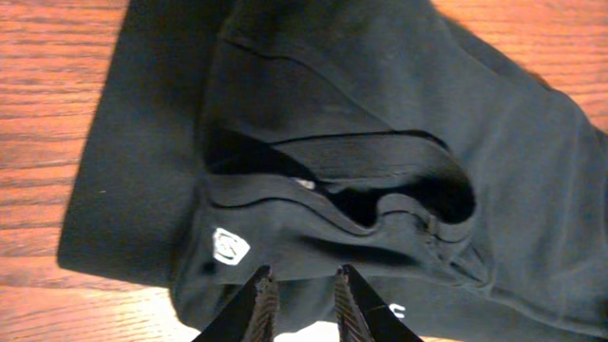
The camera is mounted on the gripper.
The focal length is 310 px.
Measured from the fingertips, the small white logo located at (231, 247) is 5.5 centimeters away.
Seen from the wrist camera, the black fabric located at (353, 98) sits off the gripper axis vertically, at 3.4 centimeters up.
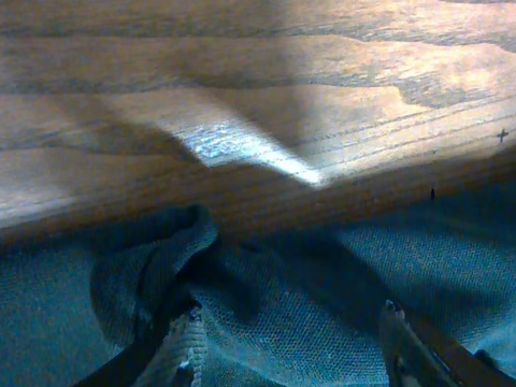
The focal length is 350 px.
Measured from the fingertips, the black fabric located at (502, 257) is 9.2 centimeters away.
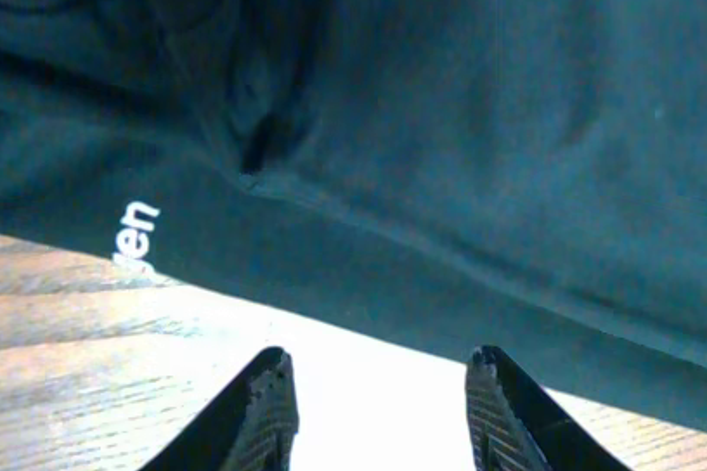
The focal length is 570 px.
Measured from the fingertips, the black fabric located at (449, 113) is 10.3 centimeters away.
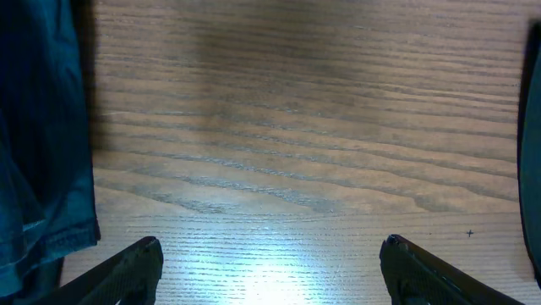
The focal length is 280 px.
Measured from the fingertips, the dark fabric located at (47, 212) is 15.0 centimeters away.
